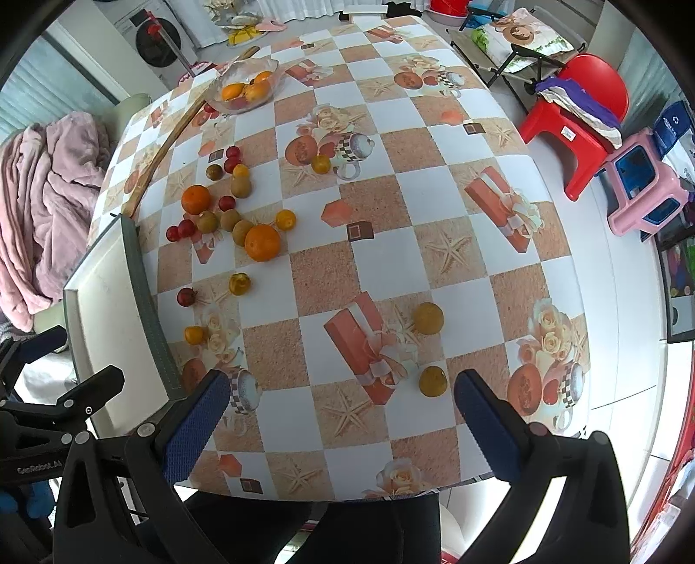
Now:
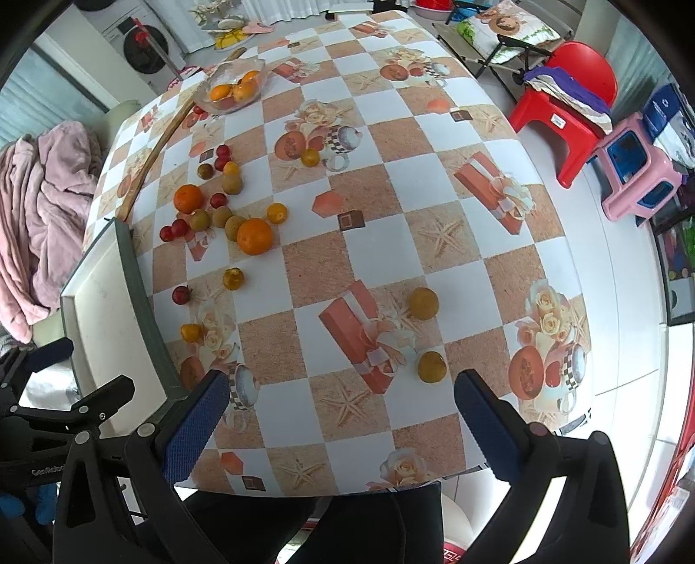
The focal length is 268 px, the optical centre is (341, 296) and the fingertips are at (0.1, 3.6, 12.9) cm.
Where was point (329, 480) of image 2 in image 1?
[326, 486]
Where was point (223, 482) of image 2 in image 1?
[221, 483]
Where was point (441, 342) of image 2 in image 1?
[443, 357]
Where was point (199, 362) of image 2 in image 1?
[201, 364]
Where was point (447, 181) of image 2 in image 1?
[457, 196]
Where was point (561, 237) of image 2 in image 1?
[567, 257]
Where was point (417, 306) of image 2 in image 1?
[421, 321]
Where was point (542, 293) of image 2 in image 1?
[545, 312]
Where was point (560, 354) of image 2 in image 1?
[559, 372]
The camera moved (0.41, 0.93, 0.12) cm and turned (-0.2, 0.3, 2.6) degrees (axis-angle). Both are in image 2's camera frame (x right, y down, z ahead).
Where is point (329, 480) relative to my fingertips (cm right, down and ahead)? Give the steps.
Same point in image 1: (326, 486)
Lens distortion: too large to triangulate
Estimated depth ≈ 21.8 cm
Right of the camera ≈ -1.1 cm
Down from the camera ≈ 18.1 cm
Offset = (right, down, depth) − fingertips = (-1.1, 18.1, 21.8) − (0.1, 3.6, 12.9) = (-1.2, 14.5, 8.9) cm
Is that point where the fingertips would close? no
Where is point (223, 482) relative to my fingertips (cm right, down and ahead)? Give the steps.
Same point in image 1: (221, 483)
Lens distortion: too large to triangulate
Estimated depth ≈ 23.2 cm
Right of the camera ≈ -13.6 cm
Down from the camera ≈ 21.7 cm
Offset = (right, down, depth) − fingertips = (-13.6, 21.7, 23.2) − (0.1, 3.6, 12.9) = (-13.7, 18.1, 10.3) cm
Is that point where the fingertips would close? no
